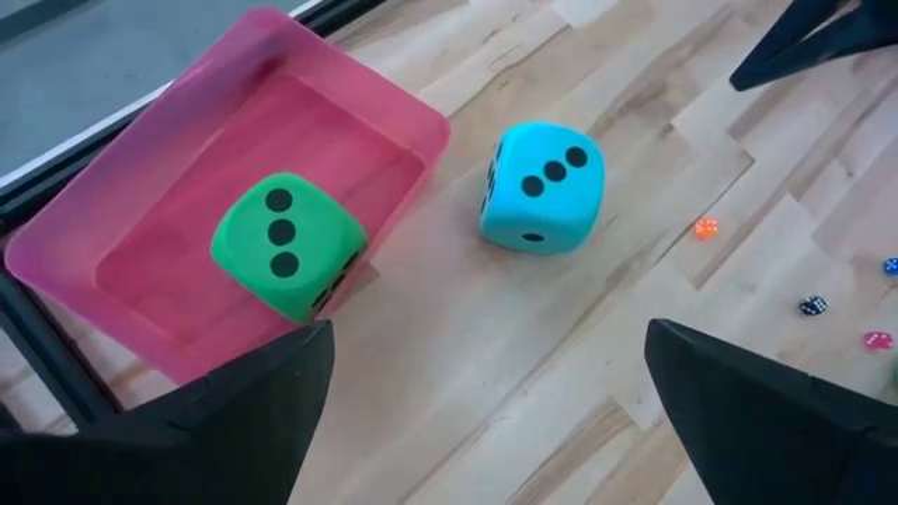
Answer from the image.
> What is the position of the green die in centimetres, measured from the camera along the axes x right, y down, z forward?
[-10.5, -1.1, 29.0]
